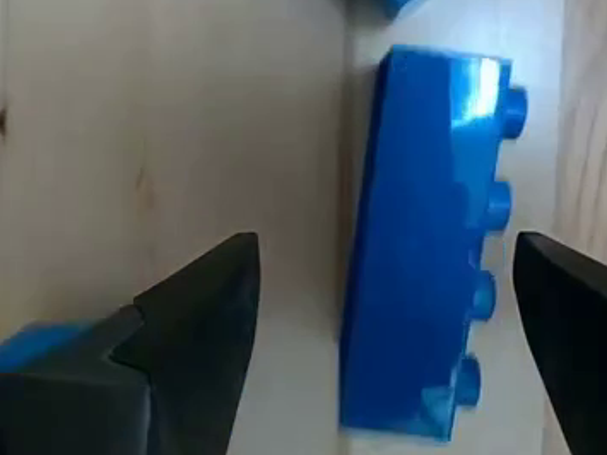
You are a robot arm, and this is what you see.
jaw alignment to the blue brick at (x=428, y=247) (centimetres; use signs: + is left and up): -0.5, 1.0
